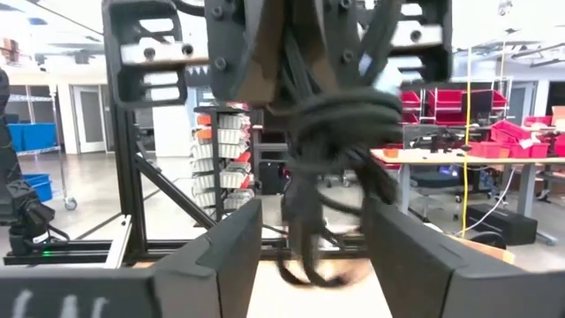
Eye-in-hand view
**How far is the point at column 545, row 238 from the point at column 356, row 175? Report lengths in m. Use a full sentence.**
The straight-line distance between the point at column 545, row 238 and the point at column 356, row 175 is 3.279 m.

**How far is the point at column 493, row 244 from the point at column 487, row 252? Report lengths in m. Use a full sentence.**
The straight-line distance between the point at column 493, row 244 and the point at column 487, row 252 is 0.118 m.

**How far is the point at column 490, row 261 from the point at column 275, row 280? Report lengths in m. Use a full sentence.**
The straight-line distance between the point at column 490, row 261 and the point at column 275, row 280 is 0.527 m.

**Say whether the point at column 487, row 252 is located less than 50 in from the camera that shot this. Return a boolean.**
True

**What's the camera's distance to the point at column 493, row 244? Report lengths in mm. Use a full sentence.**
The camera is separated from the point at column 493, row 244 by 595 mm.

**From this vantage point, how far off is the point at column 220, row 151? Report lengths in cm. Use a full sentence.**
Along the camera's viewing axis, the point at column 220, row 151 is 253.9 cm out.

